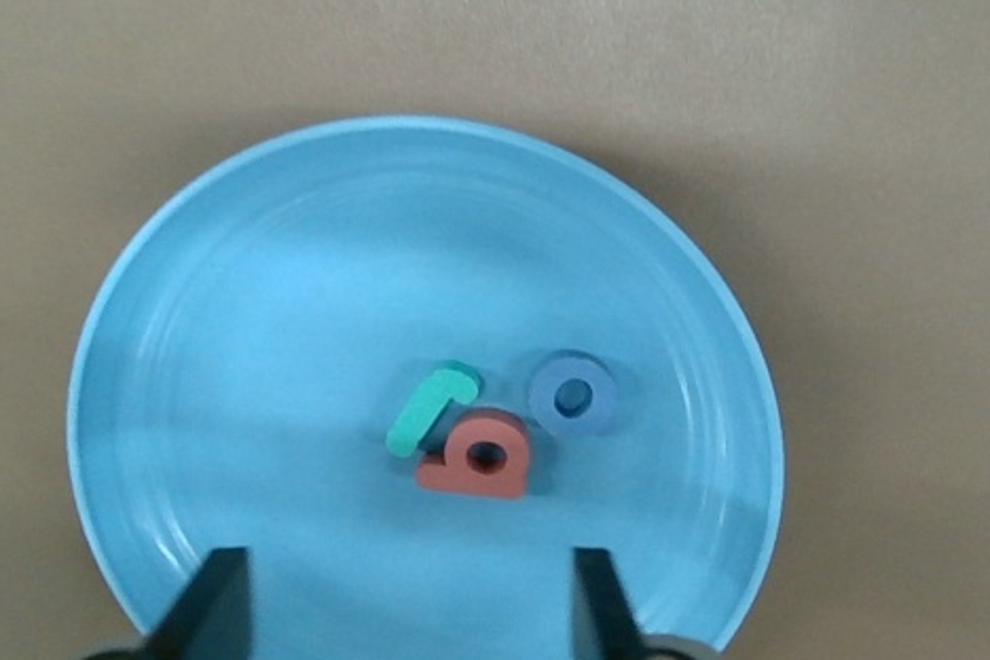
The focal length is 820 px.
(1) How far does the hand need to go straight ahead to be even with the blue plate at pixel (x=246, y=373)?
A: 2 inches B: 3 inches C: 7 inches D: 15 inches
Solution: B: 3 inches
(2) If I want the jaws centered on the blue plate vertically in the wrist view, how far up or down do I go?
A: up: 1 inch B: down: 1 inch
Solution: A: up: 1 inch
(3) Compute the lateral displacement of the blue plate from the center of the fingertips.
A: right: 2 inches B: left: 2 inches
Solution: B: left: 2 inches
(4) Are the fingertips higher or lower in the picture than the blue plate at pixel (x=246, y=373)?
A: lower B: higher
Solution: A: lower
